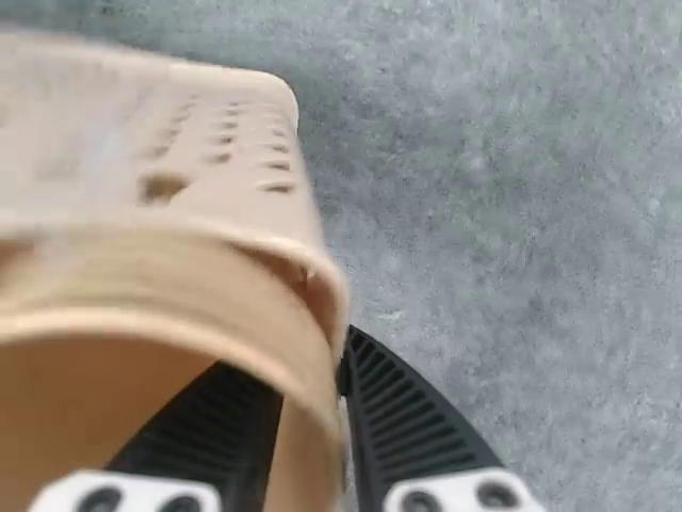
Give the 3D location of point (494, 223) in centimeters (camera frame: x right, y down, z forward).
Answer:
(8.8, -1.5, 26.7)

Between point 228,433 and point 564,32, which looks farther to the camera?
point 564,32

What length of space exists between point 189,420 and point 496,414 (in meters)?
0.232

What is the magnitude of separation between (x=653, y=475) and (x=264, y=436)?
1.011 ft

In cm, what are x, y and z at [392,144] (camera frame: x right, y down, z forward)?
(3.0, -5.7, 25.8)

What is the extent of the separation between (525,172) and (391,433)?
0.213 metres

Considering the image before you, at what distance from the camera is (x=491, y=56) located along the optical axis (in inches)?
10.12

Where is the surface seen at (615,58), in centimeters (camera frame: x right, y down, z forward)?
(15.2, -10.5, 26.4)

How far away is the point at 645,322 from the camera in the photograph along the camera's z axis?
28.4 centimetres

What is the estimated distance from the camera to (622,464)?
0.293 metres

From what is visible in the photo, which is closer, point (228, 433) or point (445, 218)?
point (228, 433)

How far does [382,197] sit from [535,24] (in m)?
0.122

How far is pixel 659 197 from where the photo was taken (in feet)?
0.903

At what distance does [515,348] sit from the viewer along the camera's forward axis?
0.276m

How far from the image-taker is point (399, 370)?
0.108 metres

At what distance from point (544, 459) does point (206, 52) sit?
29.5 centimetres

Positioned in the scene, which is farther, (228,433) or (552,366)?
(552,366)

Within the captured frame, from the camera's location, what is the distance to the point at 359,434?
91mm

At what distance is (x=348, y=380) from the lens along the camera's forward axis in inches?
4.23

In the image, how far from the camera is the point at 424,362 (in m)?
0.272

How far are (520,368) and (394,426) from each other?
21.1 centimetres
